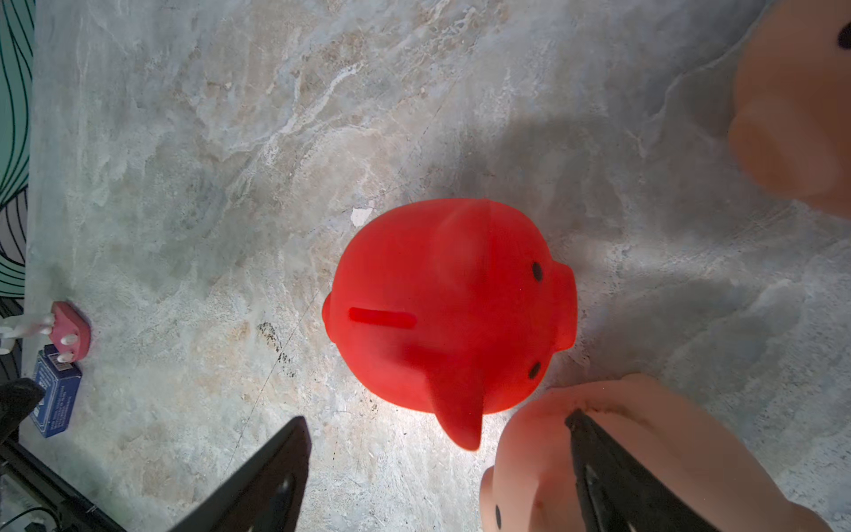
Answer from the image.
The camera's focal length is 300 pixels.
What's the forward offset of the red piggy bank from the fingertips along the tool axis?
[a] 3.0 cm
[b] 6.1 cm
[c] 8.7 cm
[d] 4.3 cm
[a] 3.0 cm
Work out how much the end effector should move sideways and vertically to point at the red piggy bank.
[a] right by 0.6 cm, down by 2.5 cm
[b] right by 0.6 cm, up by 2.5 cm
[b] right by 0.6 cm, up by 2.5 cm
